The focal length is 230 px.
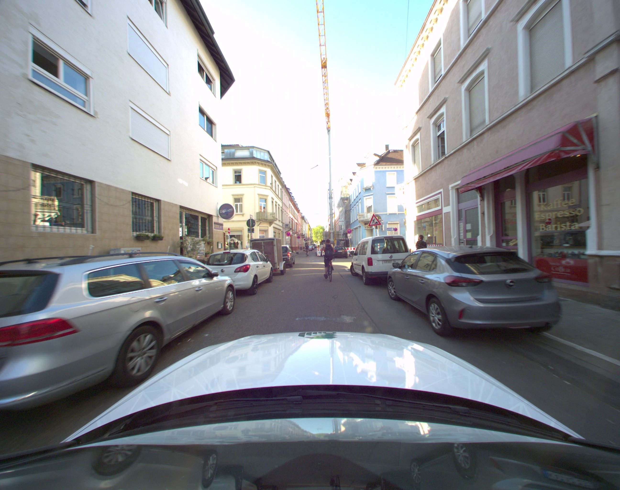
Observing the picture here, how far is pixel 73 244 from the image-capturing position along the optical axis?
5.83 meters

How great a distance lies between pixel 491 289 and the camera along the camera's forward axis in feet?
11.2

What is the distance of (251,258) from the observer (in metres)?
7.76

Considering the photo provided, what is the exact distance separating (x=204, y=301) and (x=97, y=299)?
197 centimetres

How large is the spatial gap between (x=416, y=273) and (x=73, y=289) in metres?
4.99

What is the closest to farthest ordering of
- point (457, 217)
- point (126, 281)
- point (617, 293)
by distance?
point (126, 281) → point (617, 293) → point (457, 217)

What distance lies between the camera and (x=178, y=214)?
10.2m

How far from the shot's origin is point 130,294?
2722 millimetres

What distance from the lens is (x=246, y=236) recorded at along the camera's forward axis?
28.8m

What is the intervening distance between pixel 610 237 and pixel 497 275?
331 centimetres

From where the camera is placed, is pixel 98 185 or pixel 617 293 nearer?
pixel 617 293

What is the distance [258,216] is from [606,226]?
27264mm

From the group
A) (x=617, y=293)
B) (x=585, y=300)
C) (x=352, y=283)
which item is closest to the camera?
(x=617, y=293)

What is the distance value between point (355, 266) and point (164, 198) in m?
8.58

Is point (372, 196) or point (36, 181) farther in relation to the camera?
point (372, 196)

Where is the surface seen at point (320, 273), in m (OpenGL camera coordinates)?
(0.33, -1.55, -12.31)

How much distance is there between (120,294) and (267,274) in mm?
6766

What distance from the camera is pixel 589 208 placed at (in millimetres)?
4802

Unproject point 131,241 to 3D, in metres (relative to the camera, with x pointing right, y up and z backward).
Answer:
(-6.00, 0.07, -7.63)

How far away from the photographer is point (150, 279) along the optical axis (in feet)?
10.2

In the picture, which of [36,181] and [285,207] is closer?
[36,181]

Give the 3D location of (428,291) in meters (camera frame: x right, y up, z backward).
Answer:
(2.00, -0.83, -4.06)

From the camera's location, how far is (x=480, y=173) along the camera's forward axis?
701cm
